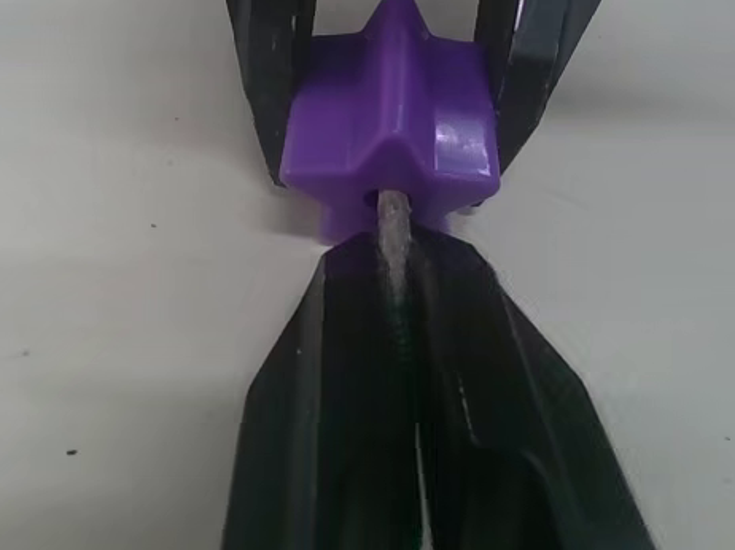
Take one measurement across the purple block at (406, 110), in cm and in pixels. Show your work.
Actual size ≈ 3.0 cm
Opposite edges: (288, 124), (488, 101)
Apparent size = √((488 − 288)² + (124 − 101)²) = 201 px
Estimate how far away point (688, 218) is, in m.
0.11
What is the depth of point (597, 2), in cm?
9.4
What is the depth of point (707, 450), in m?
0.09
